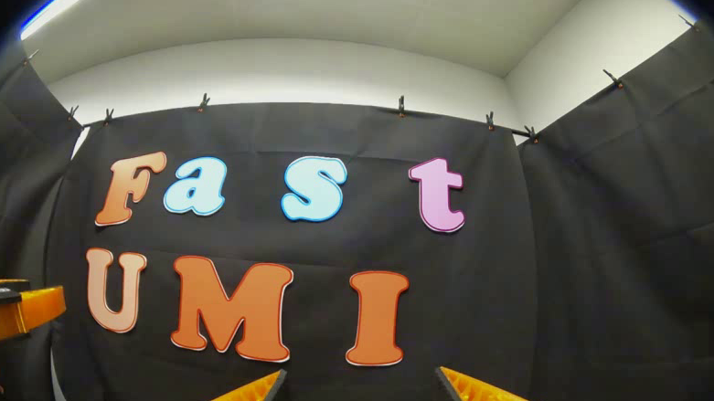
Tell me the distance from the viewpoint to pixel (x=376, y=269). About 0.796 meters.
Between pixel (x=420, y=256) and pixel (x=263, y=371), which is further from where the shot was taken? Pixel (x=420, y=256).
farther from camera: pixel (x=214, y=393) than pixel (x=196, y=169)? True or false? False.
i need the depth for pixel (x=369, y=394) About 0.633 meters.
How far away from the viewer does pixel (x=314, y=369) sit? About 0.651 meters.
